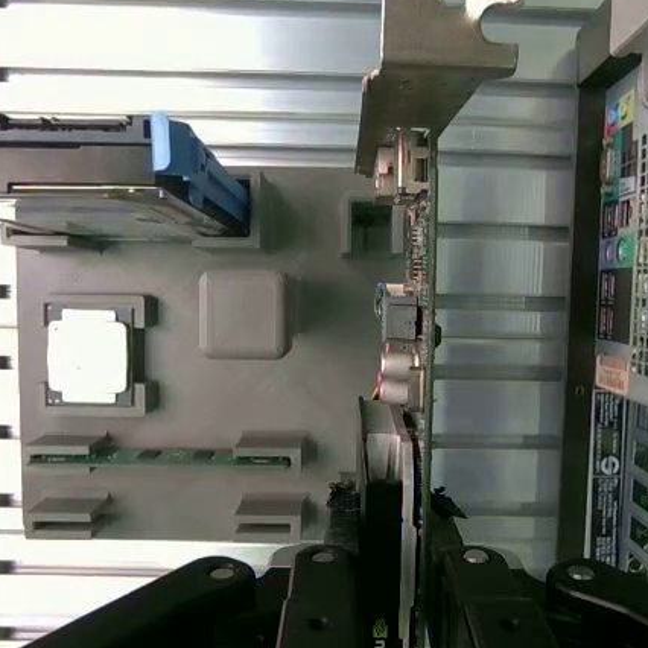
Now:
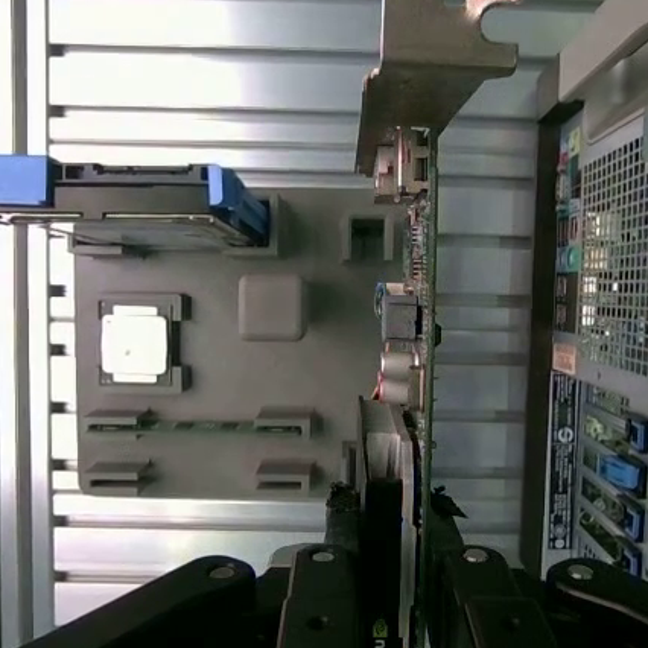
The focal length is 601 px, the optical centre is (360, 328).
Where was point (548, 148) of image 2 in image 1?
[590, 118]
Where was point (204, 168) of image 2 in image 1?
[147, 120]
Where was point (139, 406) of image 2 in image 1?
[94, 431]
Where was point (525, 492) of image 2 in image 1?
[560, 532]
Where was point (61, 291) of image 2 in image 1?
[5, 292]
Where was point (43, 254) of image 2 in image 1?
out of view
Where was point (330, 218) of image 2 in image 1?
[326, 203]
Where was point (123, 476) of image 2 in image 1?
[74, 517]
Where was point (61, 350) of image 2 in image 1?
[4, 363]
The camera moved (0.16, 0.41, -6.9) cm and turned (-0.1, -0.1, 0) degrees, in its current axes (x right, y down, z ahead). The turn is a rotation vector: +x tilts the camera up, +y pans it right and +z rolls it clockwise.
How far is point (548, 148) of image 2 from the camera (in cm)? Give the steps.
In image 1: (590, 118)
Lens distortion: small
Without the rotation = (590, 118) rotated by (0.1, 0.1, 0) degrees = (591, 117)
Disparity in x = 591 − 548 = 43 px
Pixels from centre = 591 − 360 = 231 px
Depth = (focal length × move right − pixels from centre × move ahead) ÷ disparity = (601 × 0.16 − 231 × (-6.9)) ÷ 43 = (96.16 − (-1593.9)) ÷ 43 = 1690.06 ÷ 43 = 39.3 cm
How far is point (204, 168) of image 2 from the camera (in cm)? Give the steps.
In image 1: (147, 120)
Lens distortion: small
Without the rotation = (147, 120) rotated by (0.1, 0.1, 0) degrees = (148, 119)
Disparity in x = 148 − 204 = -56 px
Pixels from centre = 148 − 360 = -212 px
Depth = (focal length × move right − pixels from centre × move ahead) ÷ disparity = (601 × 0.16 − (-212) × (-6.9)) ÷ (-56) = (96.16 − 1462.8) ÷ (-56) = -1366.64 ÷ (-56) = 24.4 cm
